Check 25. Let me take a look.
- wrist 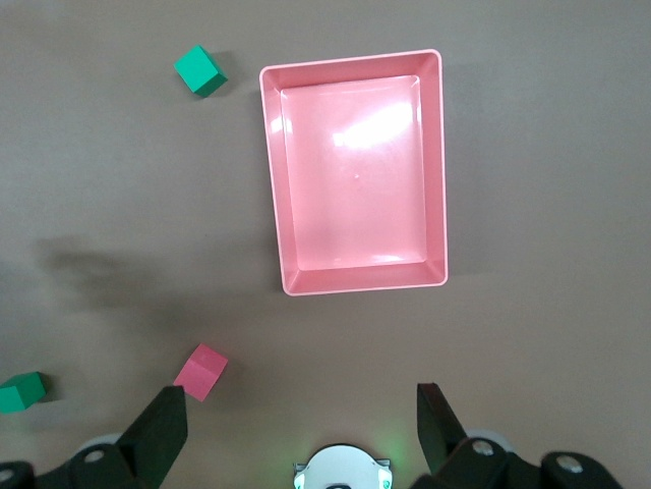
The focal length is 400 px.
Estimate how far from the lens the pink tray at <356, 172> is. 64.1 centimetres
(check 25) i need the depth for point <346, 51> 60.1 centimetres
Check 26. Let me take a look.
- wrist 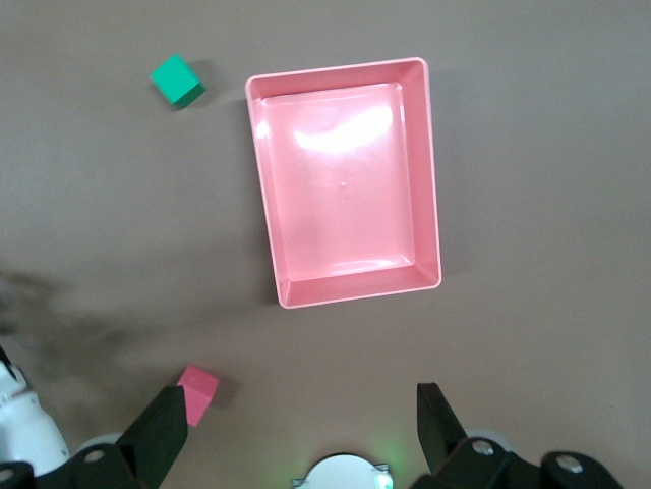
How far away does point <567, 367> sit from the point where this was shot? 73.6 centimetres
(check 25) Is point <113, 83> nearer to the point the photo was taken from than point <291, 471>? yep
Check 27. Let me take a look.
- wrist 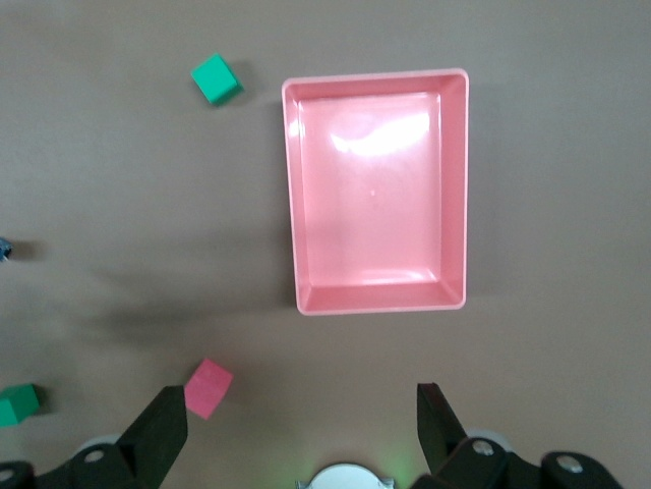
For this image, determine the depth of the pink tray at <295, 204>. 57.4 centimetres
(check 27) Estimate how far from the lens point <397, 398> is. 70.4 centimetres
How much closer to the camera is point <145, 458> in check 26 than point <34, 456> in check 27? 63.8 centimetres
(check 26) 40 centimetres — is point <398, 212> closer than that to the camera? nope
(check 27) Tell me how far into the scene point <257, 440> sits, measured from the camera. 73.2 centimetres
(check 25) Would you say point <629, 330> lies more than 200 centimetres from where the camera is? nope
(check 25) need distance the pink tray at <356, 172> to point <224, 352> 40.0 centimetres
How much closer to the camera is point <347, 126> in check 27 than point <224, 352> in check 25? 11.1 centimetres
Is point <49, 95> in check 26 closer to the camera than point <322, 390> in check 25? yep
